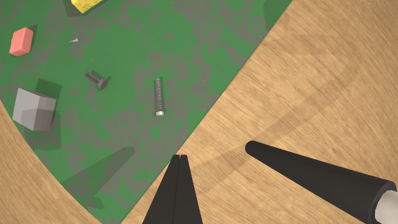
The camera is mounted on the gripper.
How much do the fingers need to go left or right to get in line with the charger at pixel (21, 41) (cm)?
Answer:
Probably 27.3 cm left.
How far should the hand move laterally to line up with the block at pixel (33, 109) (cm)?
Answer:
My estimate is 20.3 cm left.
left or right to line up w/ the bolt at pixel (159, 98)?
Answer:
I'm going with left.
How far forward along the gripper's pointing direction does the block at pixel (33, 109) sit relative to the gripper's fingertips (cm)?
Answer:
Around 6.5 cm forward.
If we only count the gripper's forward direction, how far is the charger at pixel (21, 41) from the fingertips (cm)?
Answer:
12.4 cm ahead.
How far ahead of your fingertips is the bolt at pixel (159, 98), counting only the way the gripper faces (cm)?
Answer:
Still 9.5 cm.
